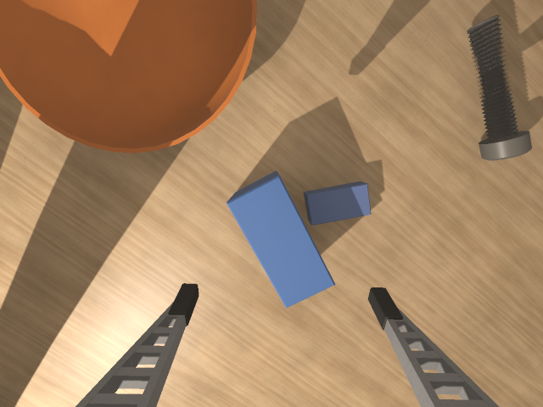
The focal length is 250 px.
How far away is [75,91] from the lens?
7.39 inches

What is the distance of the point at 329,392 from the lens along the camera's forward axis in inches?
10.48

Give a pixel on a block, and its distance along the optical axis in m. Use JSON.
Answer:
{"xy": [280, 239], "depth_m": 0.174}

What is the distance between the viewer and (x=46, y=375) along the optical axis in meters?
0.255

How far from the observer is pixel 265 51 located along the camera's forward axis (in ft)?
0.663

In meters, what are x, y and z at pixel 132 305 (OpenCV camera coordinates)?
(-0.137, 0.101, 0.243)

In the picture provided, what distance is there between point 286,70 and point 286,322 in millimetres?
236

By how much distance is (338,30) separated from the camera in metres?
0.200

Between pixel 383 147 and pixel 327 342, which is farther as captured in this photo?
pixel 327 342

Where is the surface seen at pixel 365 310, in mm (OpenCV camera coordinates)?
(95, 109, 249)

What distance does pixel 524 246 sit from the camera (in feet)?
0.783

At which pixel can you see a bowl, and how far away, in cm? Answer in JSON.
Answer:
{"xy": [125, 66], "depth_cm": 19.8}

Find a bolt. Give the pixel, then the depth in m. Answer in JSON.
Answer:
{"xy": [496, 95], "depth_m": 0.190}

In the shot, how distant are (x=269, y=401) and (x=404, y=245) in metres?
0.220

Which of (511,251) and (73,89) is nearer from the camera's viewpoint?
(73,89)

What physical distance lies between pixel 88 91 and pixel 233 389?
31.3 cm

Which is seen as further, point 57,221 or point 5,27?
point 57,221

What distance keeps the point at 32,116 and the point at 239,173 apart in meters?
0.180

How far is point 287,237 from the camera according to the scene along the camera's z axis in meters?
0.174

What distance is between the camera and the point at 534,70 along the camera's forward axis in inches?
8.22
